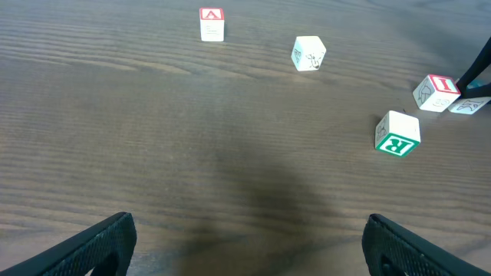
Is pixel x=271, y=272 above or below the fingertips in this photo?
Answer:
below
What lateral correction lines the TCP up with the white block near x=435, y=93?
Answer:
right: 21.3 cm
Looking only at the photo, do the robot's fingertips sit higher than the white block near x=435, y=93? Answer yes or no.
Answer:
no
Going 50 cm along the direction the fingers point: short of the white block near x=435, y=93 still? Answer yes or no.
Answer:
no
